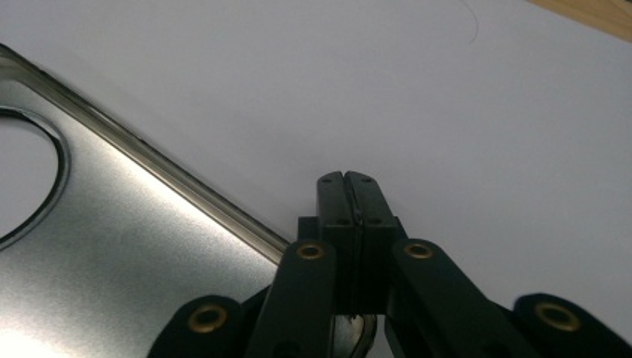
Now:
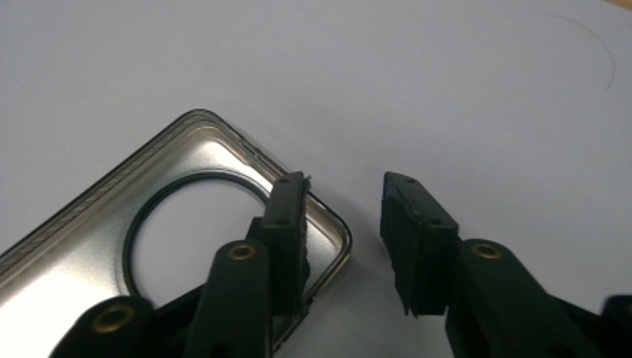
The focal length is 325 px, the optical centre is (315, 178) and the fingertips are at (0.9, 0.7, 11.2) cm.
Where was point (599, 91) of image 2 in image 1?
[467, 43]
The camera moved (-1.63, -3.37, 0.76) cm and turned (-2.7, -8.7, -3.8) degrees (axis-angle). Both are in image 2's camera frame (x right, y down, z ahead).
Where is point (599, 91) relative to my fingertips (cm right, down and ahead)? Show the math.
Match in image 1: (467, 43)
Lens distortion: small
Corrected for the turn = (467, 43) rotated by (2.7, 8.7, 3.8) degrees = (547, 24)
Shift in y = 24 - 91 = -67 px
Pixels from centre = 24 - 178 = -154 px
Depth = (focal length × move down - pixels from centre × move ahead) / shift = (325 × (-3.37) - (-154) × 0.76) / (-67) = (-1095.25 - (-117.04)) / (-67) = -978.21 / (-67) = 14.6 cm
Right of the camera ≈ 12.9 cm
Down from the camera ≈ -4.0 cm
Offset = (right, down, depth) - fingertips = (12.9, -4.0, 14.6) - (0.9, 0.7, 11.2) = (12.0, -4.7, 3.4) cm
Between the fingers? no
